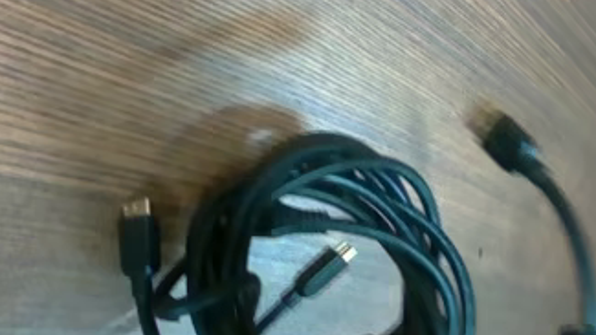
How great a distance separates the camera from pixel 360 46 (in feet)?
0.88

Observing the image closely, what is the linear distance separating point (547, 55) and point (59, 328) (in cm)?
31.3

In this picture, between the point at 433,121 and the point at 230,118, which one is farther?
the point at 433,121

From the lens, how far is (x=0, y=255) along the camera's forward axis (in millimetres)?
188

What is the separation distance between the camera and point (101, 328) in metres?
0.22

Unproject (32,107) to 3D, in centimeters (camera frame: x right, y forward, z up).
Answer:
(-8.2, 18.3, 1.9)

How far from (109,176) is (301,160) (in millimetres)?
73

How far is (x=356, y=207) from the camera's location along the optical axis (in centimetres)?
24.3

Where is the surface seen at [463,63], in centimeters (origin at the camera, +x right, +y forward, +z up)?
(8.5, 31.8, 5.4)

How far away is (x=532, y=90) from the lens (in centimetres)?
37.2

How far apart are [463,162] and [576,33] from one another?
119 millimetres

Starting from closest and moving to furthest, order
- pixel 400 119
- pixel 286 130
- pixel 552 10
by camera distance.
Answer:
pixel 286 130, pixel 400 119, pixel 552 10

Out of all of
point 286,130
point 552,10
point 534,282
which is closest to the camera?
point 286,130

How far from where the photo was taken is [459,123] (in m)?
0.33

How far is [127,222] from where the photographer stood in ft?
0.70

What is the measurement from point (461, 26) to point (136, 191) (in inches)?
7.35

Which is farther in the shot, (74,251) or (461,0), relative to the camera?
(461,0)

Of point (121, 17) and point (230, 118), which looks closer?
point (121, 17)

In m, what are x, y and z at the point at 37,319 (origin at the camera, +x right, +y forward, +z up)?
(-0.092, 0.203, -0.054)

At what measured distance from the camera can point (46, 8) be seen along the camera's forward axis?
0.18m

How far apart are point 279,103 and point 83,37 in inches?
3.37

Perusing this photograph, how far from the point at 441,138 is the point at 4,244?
224 mm

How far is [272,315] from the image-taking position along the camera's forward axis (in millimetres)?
269
